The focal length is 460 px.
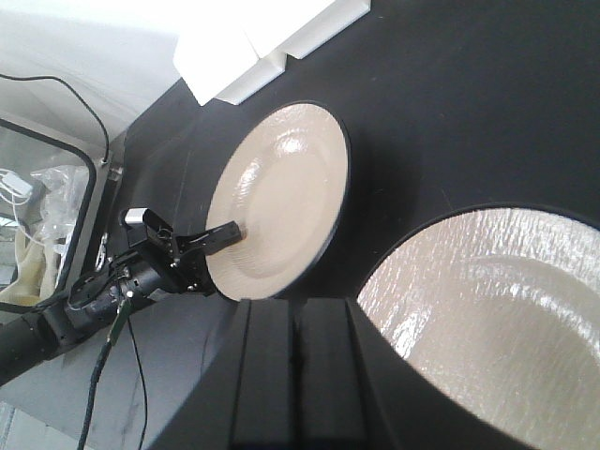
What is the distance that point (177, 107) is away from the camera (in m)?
0.967

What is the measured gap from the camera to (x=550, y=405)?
0.236 meters

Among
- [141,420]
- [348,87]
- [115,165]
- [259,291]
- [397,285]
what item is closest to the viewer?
[397,285]

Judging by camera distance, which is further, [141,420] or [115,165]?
[115,165]

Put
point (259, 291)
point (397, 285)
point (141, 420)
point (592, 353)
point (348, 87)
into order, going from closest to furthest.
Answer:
1. point (592, 353)
2. point (397, 285)
3. point (259, 291)
4. point (348, 87)
5. point (141, 420)

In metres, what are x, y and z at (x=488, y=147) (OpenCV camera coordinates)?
(0.142, -0.047, 0.349)

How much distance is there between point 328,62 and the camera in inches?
22.39

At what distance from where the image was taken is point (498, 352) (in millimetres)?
265

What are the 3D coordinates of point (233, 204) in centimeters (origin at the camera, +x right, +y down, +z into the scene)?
(-7.4, -0.5, 52.2)

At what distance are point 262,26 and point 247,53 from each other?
0.047 m

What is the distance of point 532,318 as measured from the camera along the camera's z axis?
0.251 metres

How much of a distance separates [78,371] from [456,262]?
83.3 centimetres

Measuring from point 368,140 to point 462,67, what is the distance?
108 millimetres

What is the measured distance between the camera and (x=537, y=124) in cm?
32.5

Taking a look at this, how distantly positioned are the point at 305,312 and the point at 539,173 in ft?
0.856

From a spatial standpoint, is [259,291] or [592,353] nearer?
[592,353]

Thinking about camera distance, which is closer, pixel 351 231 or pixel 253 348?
pixel 253 348

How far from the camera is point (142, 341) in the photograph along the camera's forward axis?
71.1cm

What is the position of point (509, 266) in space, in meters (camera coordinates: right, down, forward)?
(0.119, 0.032, 0.265)

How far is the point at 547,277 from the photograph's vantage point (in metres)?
0.246

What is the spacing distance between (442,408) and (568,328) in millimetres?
199

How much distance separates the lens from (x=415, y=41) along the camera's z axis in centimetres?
45.4

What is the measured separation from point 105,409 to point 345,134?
61.5 cm
